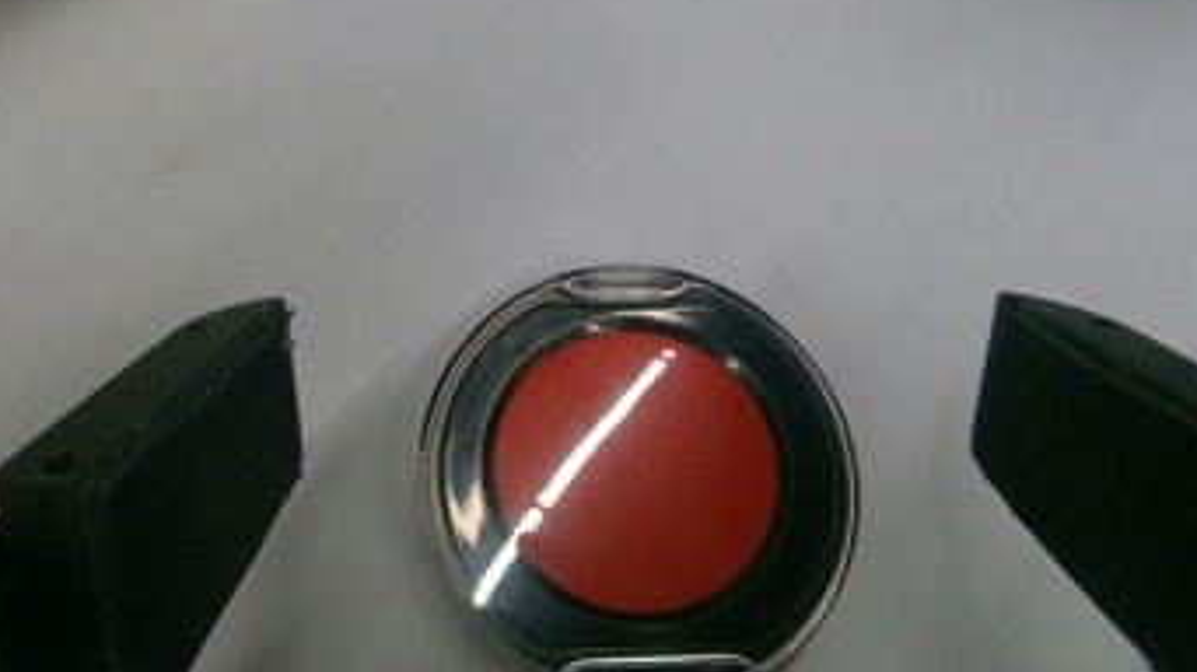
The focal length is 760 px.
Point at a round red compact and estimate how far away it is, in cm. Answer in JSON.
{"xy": [642, 463], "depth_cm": 10.7}
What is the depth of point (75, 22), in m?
0.15
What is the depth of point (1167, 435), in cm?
6.6
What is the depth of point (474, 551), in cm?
10.1
